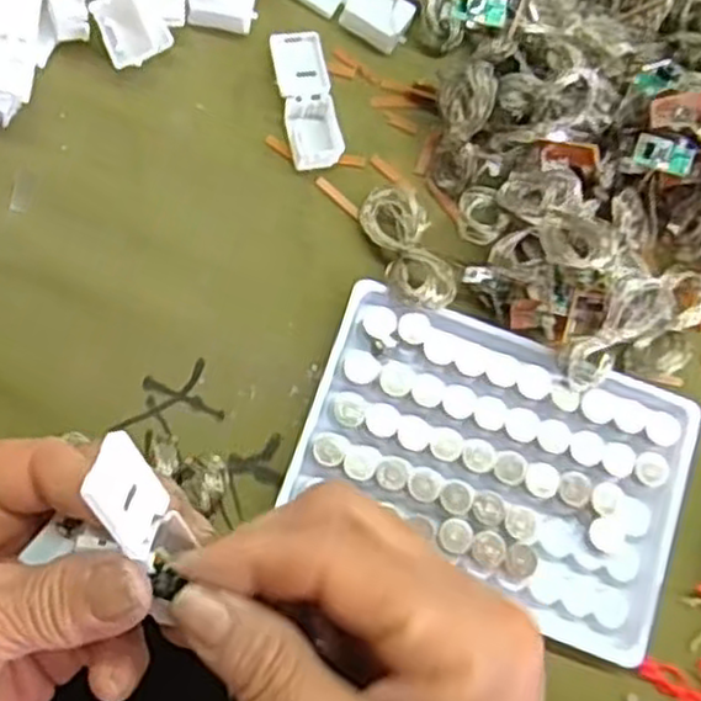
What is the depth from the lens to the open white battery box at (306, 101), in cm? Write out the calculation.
Opposite edges: (290, 33), (322, 169)
Physical size across the line of sight: about 5.4 cm
Size in pixels = sqrt((322 - 290)^2 + (169 - 33)^2) = 140 px
Focal length: about 890 px
Depth = focal length * physical size / size in pixels = 890 * 5.4 / 140 = 34.3 cm
